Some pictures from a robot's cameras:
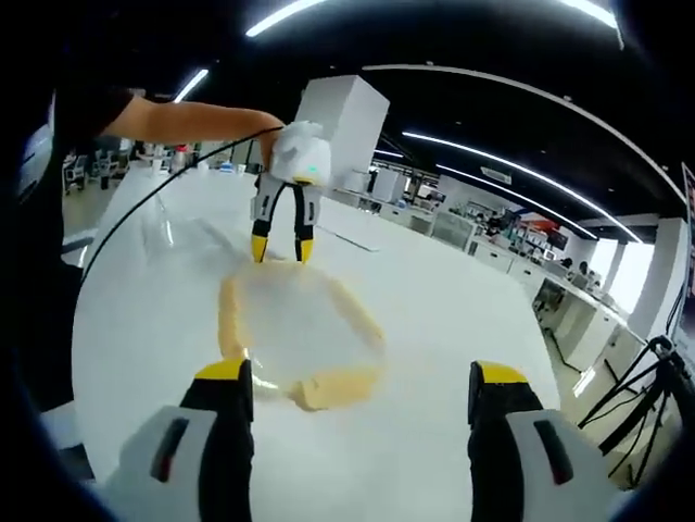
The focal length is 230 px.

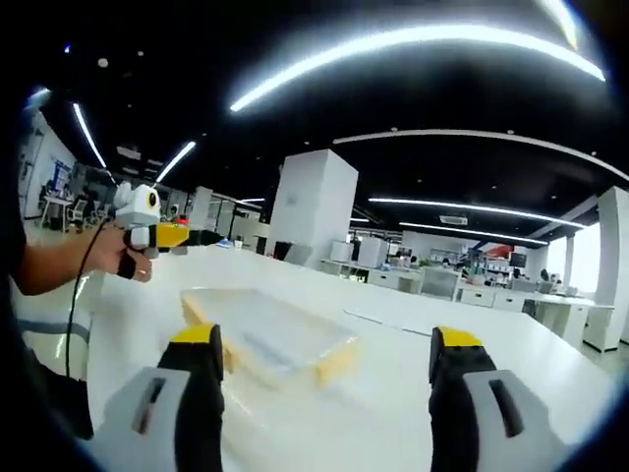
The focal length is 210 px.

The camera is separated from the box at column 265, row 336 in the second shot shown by 6.4 in.
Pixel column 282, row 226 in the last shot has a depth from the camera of 141.6 in.
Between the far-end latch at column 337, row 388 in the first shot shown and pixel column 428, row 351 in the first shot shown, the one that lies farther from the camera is pixel column 428, row 351 in the first shot shown.
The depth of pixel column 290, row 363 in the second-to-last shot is 7.0 in.
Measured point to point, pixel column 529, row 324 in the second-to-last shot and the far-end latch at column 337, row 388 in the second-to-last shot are 19.2 in apart.
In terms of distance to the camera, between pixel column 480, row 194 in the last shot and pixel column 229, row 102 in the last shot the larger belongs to pixel column 480, row 194 in the last shot.
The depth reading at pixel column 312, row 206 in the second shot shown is 129.1 in.
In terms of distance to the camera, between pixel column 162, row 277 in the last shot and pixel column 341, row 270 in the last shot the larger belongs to pixel column 341, row 270 in the last shot.
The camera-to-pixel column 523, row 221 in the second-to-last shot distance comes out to 177.2 in.
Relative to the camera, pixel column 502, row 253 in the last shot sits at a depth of 169.8 in.
